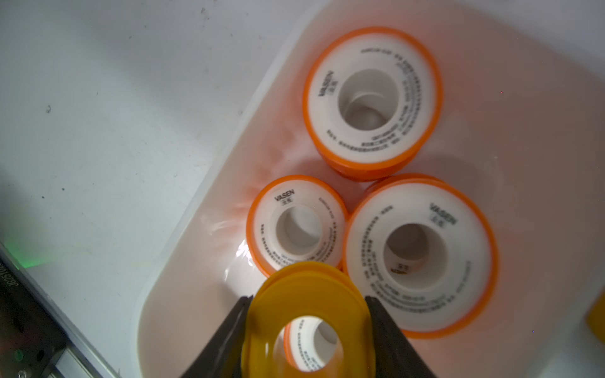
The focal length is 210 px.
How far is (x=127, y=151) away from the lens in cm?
19.2

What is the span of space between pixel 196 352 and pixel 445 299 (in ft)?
0.45

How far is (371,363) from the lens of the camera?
0.08 m

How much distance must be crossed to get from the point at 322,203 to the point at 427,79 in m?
0.09

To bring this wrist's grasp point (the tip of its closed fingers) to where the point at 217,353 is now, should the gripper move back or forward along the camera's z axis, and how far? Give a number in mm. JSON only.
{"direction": "back", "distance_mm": 32}

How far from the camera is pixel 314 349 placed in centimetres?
13.6

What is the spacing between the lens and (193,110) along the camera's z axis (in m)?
0.18

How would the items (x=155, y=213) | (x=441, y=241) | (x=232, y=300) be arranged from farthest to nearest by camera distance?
1. (x=155, y=213)
2. (x=232, y=300)
3. (x=441, y=241)

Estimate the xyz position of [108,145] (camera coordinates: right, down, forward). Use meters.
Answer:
(-0.180, -0.037, 0.195)

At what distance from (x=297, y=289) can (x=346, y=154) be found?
6.5cm

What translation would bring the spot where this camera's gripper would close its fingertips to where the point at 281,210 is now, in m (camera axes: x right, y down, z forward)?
(-0.016, -0.036, 0.047)

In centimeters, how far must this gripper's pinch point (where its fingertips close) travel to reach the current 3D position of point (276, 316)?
1.9

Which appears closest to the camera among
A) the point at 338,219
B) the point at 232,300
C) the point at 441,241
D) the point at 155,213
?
the point at 441,241

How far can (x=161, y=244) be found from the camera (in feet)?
0.61

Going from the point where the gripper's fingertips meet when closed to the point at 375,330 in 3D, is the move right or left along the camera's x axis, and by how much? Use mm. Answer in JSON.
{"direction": "right", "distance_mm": 25}

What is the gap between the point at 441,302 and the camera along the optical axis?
103mm

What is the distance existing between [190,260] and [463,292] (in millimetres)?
154

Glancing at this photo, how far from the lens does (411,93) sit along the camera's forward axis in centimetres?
10.7

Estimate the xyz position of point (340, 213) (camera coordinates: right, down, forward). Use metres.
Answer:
(0.023, 0.015, 0.136)

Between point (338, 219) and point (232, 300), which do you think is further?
point (232, 300)

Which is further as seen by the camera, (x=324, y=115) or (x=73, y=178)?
(x=73, y=178)

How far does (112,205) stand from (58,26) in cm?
17.5

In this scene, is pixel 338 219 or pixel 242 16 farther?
pixel 242 16

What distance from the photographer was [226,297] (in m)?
0.16

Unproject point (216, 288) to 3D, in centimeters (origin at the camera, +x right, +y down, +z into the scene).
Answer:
(-6.5, 6.9, 15.6)

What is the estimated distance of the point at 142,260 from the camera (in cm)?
18.7

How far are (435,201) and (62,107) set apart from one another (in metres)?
0.32
